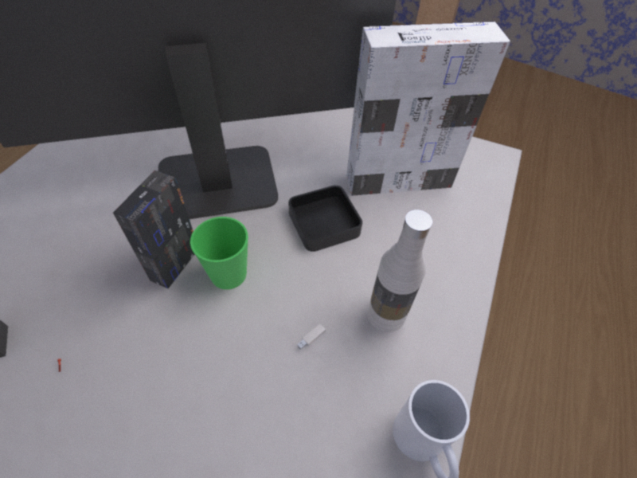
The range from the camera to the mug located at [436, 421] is 0.563 m.
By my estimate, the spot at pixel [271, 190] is 0.800 m from the camera.
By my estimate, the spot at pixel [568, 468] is 1.294 m from the camera.
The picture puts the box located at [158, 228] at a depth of 0.593 m.
